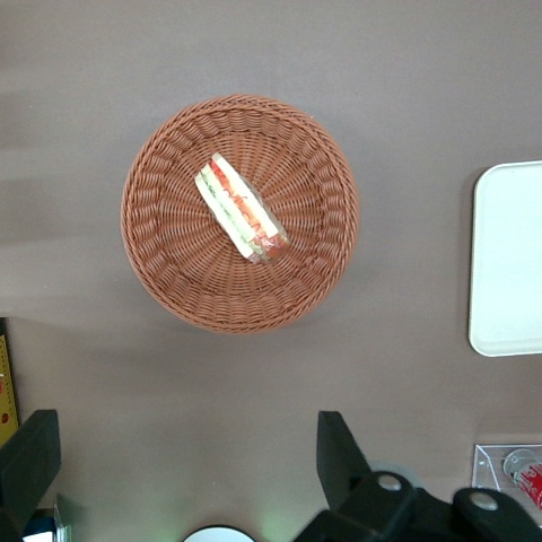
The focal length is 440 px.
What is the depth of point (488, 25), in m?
0.533
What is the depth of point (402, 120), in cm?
56.0
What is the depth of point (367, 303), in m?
0.615
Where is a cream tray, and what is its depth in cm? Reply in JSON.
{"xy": [527, 256], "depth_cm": 59.0}
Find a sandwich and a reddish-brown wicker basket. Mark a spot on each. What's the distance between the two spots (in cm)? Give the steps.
Sandwich: at (242, 210), depth ≈ 49.2 cm
Reddish-brown wicker basket: at (156, 252), depth ≈ 58.6 cm
Gap across the image ≈ 11.8 cm
Depth gap = 58.6 − 49.2 = 9.4 cm
Total distance = √(gap across the image² + depth gap²) = √(11.8² + 9.4²) = 15.1 cm
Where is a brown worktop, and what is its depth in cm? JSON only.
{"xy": [200, 45], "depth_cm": 55.0}
